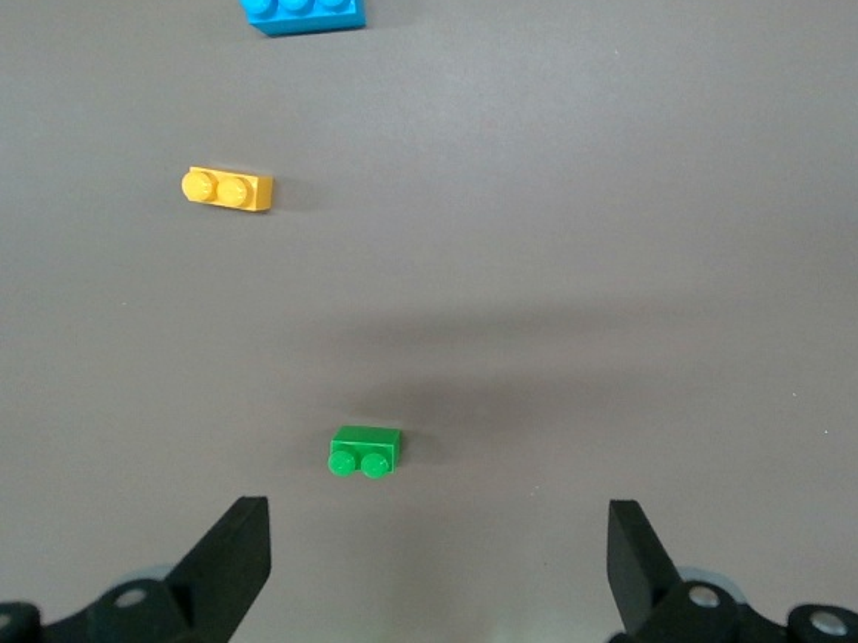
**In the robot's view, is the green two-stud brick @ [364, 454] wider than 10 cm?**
no

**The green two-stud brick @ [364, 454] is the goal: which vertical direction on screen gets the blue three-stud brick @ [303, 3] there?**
down

